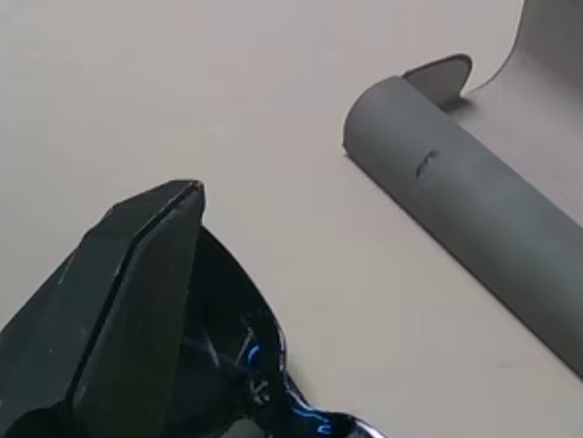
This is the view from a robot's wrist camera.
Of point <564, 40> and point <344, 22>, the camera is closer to point <564, 40>.
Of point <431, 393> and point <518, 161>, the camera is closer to point <431, 393>.
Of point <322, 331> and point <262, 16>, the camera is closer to point <322, 331>.
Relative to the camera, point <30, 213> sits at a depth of twenty-three centimetres.
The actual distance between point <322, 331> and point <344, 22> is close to fifteen centimetres.
